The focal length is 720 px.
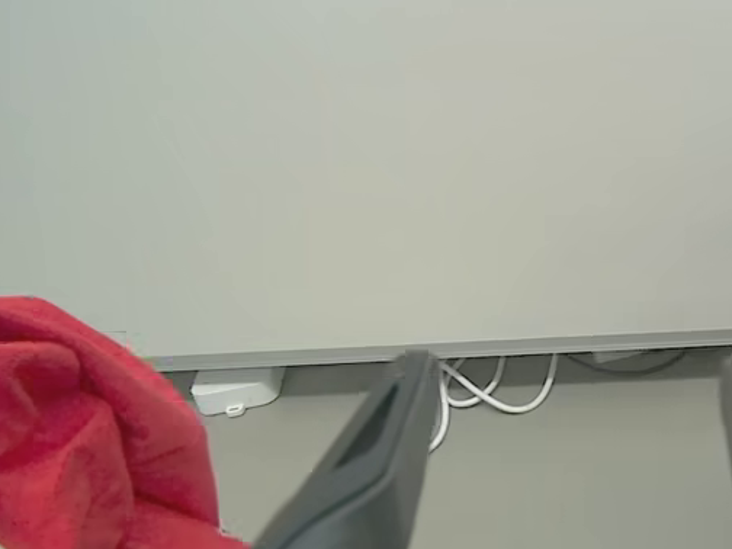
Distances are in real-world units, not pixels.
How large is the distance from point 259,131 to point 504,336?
0.984 ft

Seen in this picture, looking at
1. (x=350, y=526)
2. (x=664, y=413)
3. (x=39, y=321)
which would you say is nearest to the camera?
(x=350, y=526)

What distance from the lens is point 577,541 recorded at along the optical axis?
1.939ft

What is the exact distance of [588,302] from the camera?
68.7 centimetres

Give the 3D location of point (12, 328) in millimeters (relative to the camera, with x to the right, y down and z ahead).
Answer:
(-96, 16, 233)

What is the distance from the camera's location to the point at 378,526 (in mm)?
83

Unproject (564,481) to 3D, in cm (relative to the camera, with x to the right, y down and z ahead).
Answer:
(18.4, 19.9, 65.5)

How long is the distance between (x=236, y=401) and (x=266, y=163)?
316 millimetres

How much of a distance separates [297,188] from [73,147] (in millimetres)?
210

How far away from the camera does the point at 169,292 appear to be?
33.04 inches

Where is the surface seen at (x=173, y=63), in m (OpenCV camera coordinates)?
(-0.155, -0.178, 0.691)

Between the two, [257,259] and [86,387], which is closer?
[86,387]

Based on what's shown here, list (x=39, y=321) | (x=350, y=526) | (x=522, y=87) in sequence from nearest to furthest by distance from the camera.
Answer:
1. (x=350, y=526)
2. (x=39, y=321)
3. (x=522, y=87)

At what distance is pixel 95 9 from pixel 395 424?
67.6 centimetres

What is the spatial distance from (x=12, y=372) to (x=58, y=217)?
63.5cm

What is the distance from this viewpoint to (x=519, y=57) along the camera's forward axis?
1.925 feet

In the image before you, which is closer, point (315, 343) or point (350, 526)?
point (350, 526)

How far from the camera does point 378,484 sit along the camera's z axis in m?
0.083

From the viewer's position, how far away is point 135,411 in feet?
0.804

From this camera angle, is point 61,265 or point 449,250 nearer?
point 449,250

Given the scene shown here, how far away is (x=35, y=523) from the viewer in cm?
21.7

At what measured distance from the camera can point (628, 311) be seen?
67.9cm
